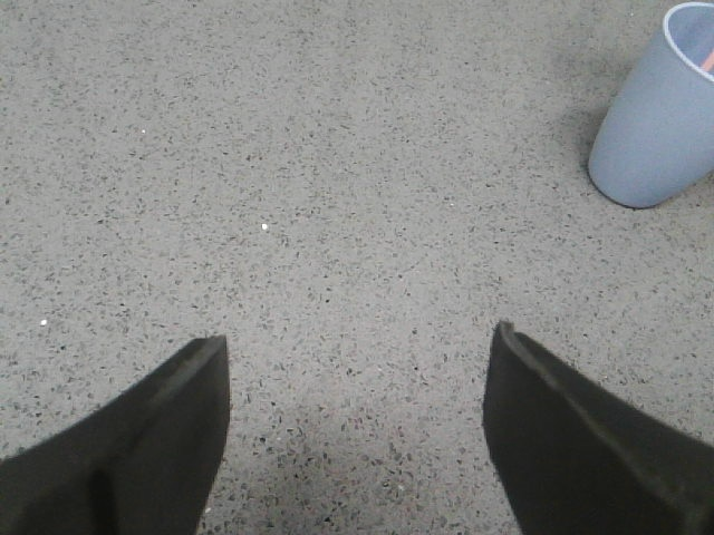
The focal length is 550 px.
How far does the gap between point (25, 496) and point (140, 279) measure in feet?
0.739

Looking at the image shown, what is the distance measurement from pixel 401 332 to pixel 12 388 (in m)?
0.177

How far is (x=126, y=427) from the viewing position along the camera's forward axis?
0.078m

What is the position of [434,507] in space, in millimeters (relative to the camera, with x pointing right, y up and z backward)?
(33, -115, -238)

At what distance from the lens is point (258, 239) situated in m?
0.298

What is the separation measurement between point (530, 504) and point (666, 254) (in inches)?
11.59

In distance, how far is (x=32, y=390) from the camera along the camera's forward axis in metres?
0.238

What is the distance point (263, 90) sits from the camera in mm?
361

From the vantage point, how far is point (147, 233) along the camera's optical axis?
289mm

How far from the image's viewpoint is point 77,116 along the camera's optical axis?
0.324 meters

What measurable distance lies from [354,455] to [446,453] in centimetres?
4.3

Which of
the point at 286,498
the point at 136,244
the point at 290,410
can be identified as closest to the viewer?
the point at 286,498

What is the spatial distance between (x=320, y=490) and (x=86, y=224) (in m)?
0.178

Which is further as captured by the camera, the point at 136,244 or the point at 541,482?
the point at 136,244

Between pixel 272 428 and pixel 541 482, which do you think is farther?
pixel 272 428

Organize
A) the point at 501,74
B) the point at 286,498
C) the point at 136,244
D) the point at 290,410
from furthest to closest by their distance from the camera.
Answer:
1. the point at 501,74
2. the point at 136,244
3. the point at 290,410
4. the point at 286,498

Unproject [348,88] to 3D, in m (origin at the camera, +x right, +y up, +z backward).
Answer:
(-0.006, 0.106, -0.376)

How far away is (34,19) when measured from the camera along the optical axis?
1.193 feet

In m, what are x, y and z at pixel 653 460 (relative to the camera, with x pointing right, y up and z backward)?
(0.036, -0.027, -0.068)

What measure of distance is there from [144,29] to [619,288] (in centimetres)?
34.7

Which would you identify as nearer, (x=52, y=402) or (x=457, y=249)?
(x=52, y=402)

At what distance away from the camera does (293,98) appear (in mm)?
362

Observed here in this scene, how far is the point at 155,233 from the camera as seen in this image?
0.952ft
